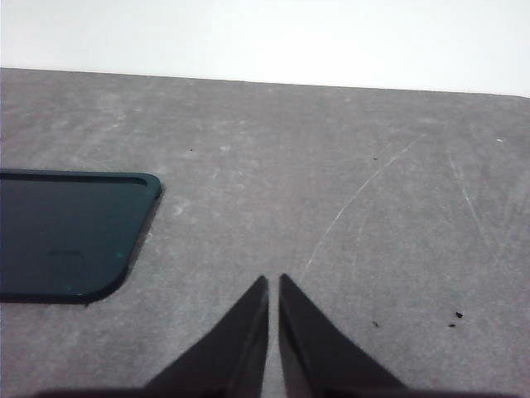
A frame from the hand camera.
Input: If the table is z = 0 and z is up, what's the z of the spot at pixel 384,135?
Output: Measured up from the table, the spot at pixel 384,135 is at 0.000m.
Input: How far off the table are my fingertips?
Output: The fingertips are 0.117m off the table.
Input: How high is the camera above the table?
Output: The lens's height over the table is 0.210m.
